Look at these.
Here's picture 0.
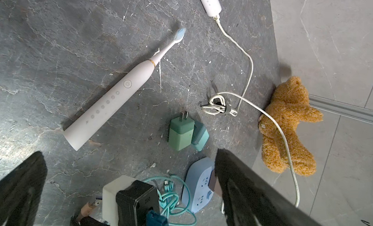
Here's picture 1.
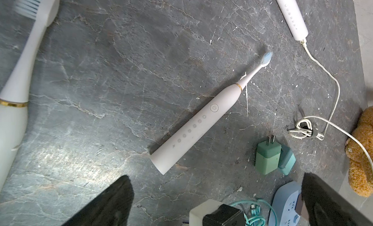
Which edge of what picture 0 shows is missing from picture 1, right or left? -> right
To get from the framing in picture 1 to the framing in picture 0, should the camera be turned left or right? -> right
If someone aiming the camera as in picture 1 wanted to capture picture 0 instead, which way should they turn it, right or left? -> right
